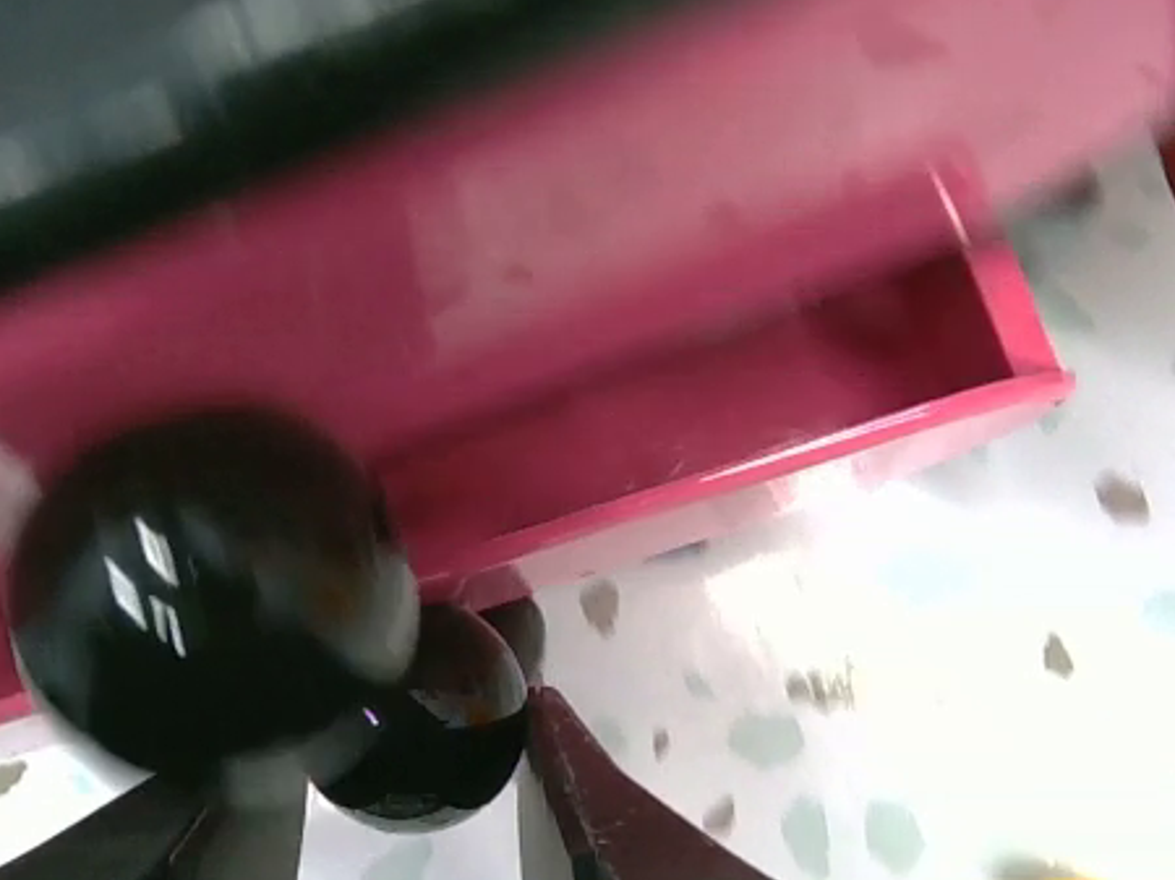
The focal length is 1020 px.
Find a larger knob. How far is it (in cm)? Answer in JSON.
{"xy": [207, 591], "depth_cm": 6.9}
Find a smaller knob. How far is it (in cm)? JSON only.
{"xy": [429, 703], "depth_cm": 12.4}
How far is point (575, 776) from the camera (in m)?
0.107
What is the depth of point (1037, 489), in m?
0.212
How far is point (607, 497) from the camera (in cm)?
14.0
